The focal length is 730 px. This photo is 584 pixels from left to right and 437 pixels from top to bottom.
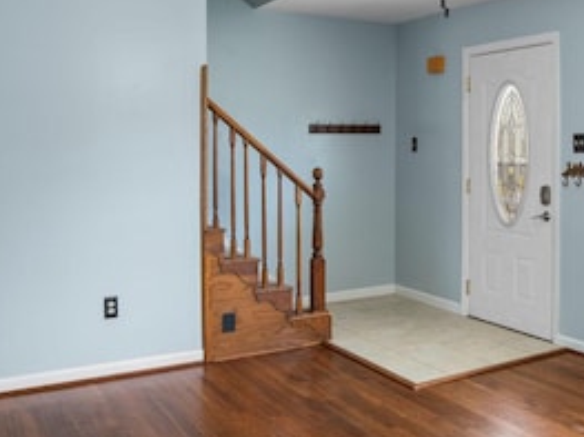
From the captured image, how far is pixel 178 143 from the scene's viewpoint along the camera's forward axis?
480cm

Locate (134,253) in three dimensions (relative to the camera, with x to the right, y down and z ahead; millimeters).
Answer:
(-901, 194, 4763)

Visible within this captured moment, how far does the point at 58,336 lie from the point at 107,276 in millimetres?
405

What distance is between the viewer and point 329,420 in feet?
12.6

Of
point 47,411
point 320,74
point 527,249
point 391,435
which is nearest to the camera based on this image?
point 391,435

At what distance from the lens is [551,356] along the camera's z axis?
15.2 feet

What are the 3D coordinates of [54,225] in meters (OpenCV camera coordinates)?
(-1.29, 0.02, 4.58)

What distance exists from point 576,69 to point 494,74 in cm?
85

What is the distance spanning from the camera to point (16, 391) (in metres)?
4.58

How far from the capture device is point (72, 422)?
4085 millimetres

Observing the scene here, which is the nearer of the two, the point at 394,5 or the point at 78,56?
the point at 78,56

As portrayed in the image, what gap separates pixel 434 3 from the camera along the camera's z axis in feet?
18.0

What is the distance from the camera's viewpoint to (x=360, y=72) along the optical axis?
644 cm

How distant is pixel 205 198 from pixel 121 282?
0.69m

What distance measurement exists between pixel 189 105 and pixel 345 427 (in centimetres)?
222

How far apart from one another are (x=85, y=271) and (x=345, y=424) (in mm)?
1837

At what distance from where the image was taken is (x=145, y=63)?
185 inches

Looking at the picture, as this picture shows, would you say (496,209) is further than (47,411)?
Yes

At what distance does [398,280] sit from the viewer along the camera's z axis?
6.74 m

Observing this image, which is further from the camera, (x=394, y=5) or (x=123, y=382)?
(x=394, y=5)

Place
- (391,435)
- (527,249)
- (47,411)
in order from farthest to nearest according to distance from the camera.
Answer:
1. (527,249)
2. (47,411)
3. (391,435)

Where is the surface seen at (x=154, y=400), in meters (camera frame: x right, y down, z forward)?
(-0.69, 0.96, 4.33)

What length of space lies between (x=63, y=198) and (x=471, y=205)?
9.46ft
